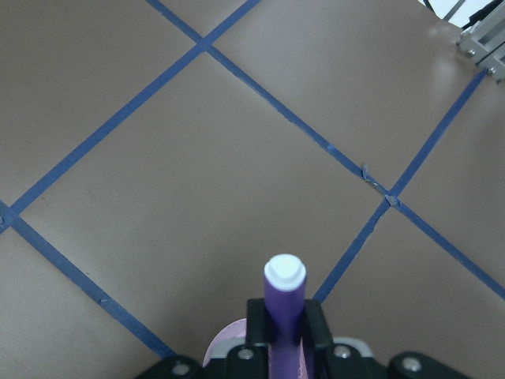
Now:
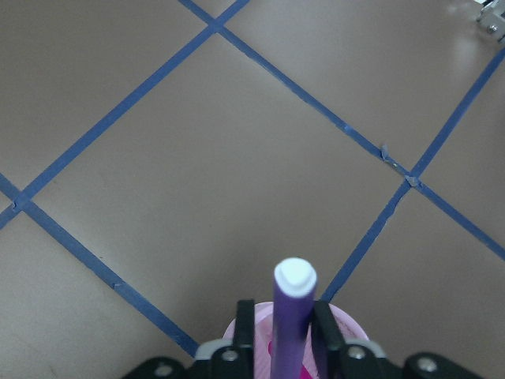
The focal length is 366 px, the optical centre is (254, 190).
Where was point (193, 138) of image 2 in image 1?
[181, 156]
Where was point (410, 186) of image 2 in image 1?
[390, 205]
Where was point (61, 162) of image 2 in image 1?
[49, 178]
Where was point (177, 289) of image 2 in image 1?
[162, 304]
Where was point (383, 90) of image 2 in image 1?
[365, 111]
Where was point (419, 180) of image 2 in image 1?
[398, 199]
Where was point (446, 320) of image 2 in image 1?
[420, 335]
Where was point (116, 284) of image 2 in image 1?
[102, 300]
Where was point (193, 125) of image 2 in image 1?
[181, 142]
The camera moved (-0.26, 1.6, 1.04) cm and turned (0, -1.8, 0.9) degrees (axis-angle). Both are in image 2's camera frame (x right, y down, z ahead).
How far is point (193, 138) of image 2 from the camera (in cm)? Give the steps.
Same point in image 1: (181, 156)
Lens distortion: small
Without the rotation = (181, 156) rotated by (0, 1.8, -0.9) degrees = (192, 157)
Shift in y = 157 − 138 = 19 px
Pixels from centre = 157 − 190 = -33 px
Depth = (focal length × move down − pixels from centre × move ahead) ÷ shift = (366 × 1.6 − (-33) × 1.04) ÷ 19 = (585.6 − (-34.32)) ÷ 19 = 619.92 ÷ 19 = 32.6 cm
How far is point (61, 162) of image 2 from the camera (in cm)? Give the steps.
Same point in image 1: (49, 178)
Lens distortion: small
Without the rotation = (49, 178) rotated by (0, 1.8, -0.9) degrees = (64, 181)
Shift in y = 181 − 162 = 19 px
Pixels from centre = 181 − 190 = -9 px
Depth = (focal length × move down − pixels from centre × move ahead) ÷ shift = (366 × 1.6 − (-9) × 1.04) ÷ 19 = (585.6 − (-9.36)) ÷ 19 = 594.96 ÷ 19 = 31.3 cm
